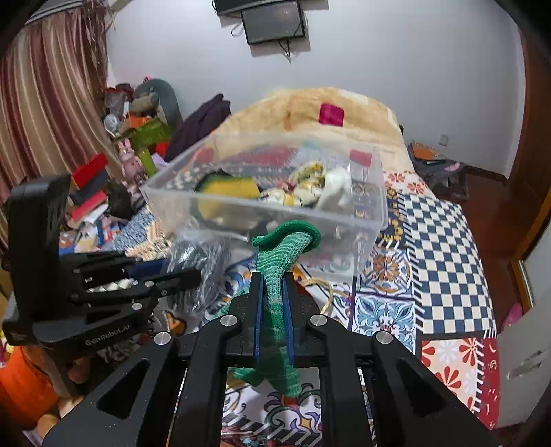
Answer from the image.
What's the 3D distance point 411,201 to point 424,178? Reply in plain English.
Roughly 114.5 cm in a straight line.

quick q: point 209,228 farther from cam than point 411,201?
No

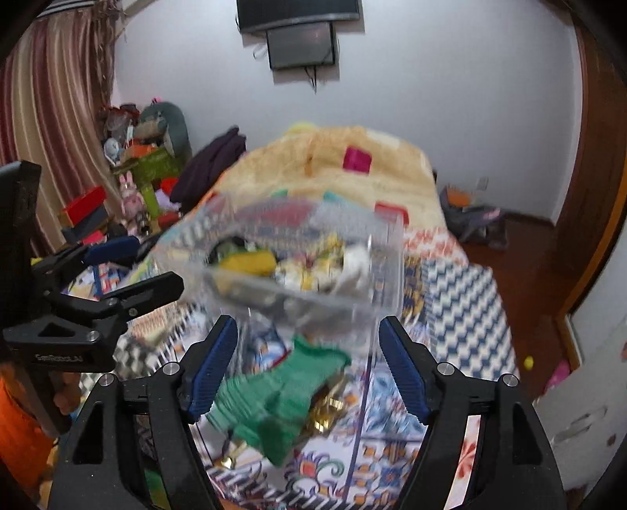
What's the 3D distance point 288,232 to point 167,301? Reply in plain English.
Roughly 26.8 cm in a straight line.

quick q: point 439,163 farther from cam than point 465,97?
Yes

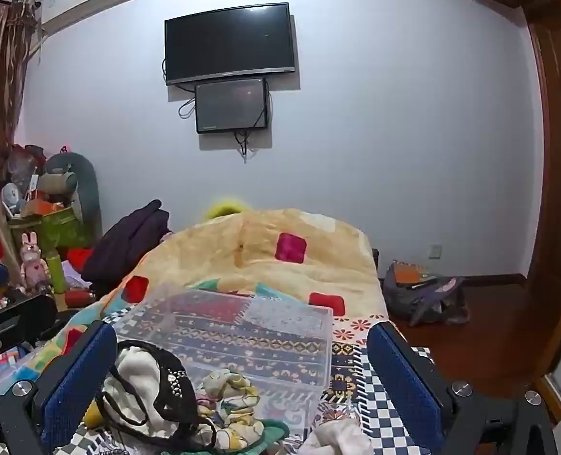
What's the 3D distance point 9,149 to point 369,313? Reply in plain English.
Roughly 239.8 cm in a straight line.

quick q: point 261,288 farther from cam than point 274,102?
No

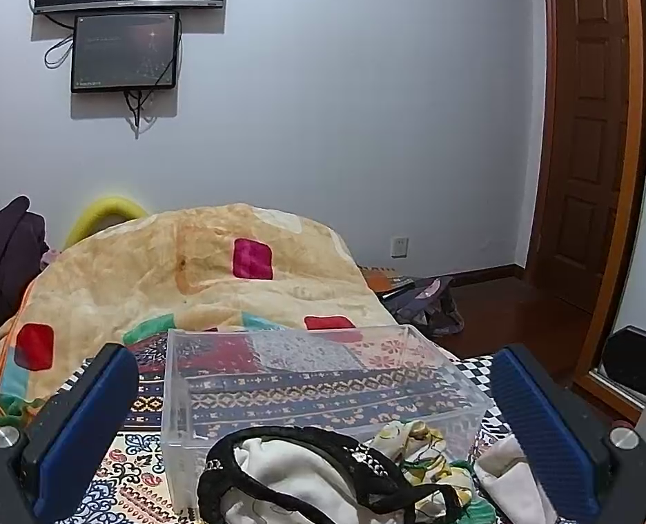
What's the 3D distance point 511,237 to point 288,339? Reply in plain English.
Roughly 224.1 cm in a straight line.

quick q: point 482,513 farther from cam than point 124,278?
No

